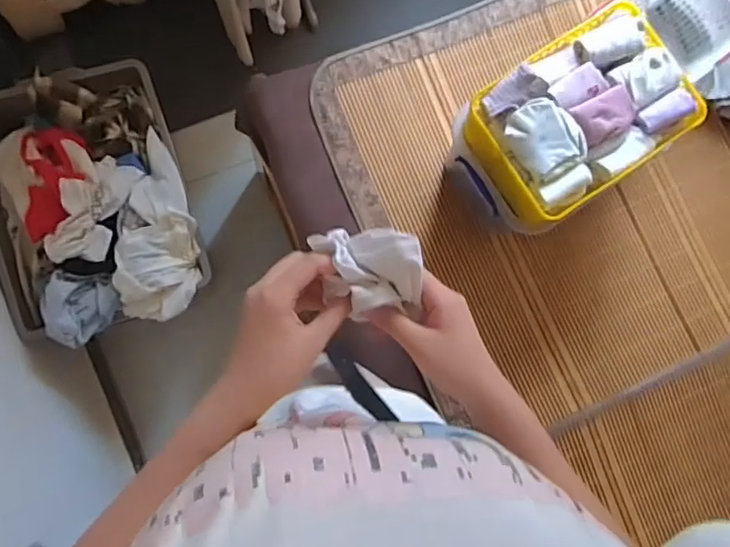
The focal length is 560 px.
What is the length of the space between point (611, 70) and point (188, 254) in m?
0.785

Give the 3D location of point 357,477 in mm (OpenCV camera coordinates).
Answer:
(-4, 113, 313)

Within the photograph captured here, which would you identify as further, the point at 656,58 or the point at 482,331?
the point at 482,331

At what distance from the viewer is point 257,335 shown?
423 millimetres

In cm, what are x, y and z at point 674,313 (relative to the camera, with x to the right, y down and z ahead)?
(54.3, 7.0, 98.7)

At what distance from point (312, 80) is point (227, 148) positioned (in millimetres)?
541

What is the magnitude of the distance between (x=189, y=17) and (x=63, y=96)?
1.545 ft

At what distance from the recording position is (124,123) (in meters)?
1.116

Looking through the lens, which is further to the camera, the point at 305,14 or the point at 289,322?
the point at 305,14

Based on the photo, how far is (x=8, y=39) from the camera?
4.480 feet

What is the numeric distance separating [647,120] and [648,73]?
63 millimetres

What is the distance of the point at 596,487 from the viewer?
0.935 m

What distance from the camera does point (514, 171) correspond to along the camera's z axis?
76.8 centimetres

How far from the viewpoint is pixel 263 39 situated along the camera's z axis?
4.904 ft

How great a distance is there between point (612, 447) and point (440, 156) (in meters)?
0.575

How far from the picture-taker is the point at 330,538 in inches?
10.95

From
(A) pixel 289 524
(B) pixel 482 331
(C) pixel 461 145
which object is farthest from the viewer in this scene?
(B) pixel 482 331

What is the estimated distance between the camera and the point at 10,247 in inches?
43.17

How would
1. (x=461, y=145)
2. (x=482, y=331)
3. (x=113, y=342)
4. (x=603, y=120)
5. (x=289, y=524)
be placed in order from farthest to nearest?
(x=113, y=342) > (x=482, y=331) > (x=461, y=145) > (x=603, y=120) > (x=289, y=524)

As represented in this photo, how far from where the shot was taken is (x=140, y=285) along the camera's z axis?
102.6 centimetres

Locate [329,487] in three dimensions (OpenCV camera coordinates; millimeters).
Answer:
(-19, 115, 303)

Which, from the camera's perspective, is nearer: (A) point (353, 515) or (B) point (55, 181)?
(A) point (353, 515)

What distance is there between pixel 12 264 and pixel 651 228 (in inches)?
47.33
